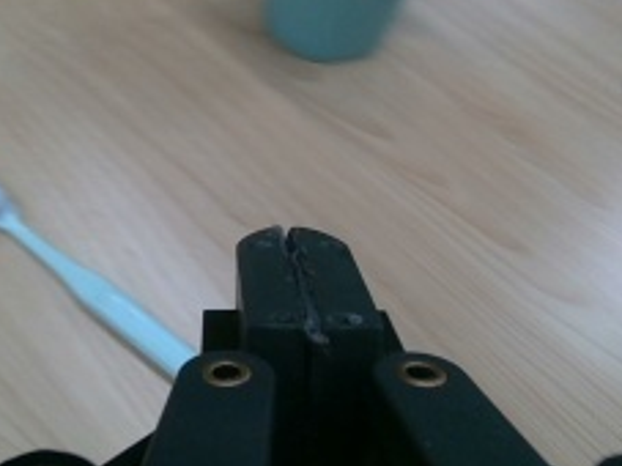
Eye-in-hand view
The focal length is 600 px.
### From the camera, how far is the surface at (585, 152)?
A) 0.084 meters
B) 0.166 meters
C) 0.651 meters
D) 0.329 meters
D

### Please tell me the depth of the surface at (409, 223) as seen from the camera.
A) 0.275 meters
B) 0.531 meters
A

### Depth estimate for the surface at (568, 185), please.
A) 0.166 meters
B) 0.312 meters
B

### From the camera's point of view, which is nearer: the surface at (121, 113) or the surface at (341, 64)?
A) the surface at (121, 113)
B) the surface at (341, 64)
A

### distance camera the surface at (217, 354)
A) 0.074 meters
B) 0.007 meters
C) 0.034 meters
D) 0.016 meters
A

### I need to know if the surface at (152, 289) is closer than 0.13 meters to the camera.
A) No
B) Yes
A

